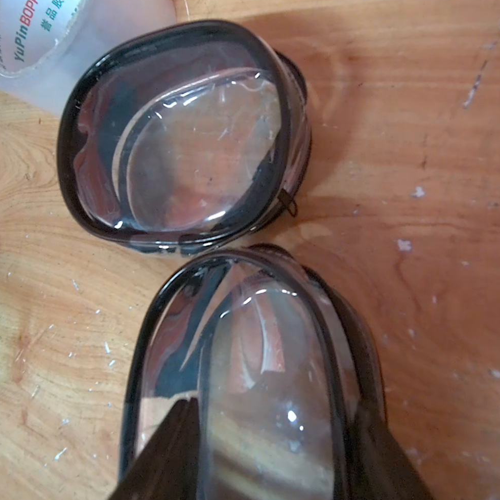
### Which direction, left or right, aligns the end effector with the empty pouch at (181, 134)? Answer in a sentence.
To bring the tool in line with the empty pouch at (181, 134), nudge it left.

### Using the camera on my hand, how far up or down is the empty pouch at (181, 134) from where I point? A rough figure will do. Answer in a sentence.
The up/down move of the end effector in its own frame that lines it up with the empty pouch at (181, 134) is 2 in up.

### find the forward offset of the empty pouch at (181, 134) from the fingertips along the approach axis
A rough figure will do. Answer in a sentence.
The empty pouch at (181, 134) lies ahead of the gripper tips, along the gripper axis, by 4 in.

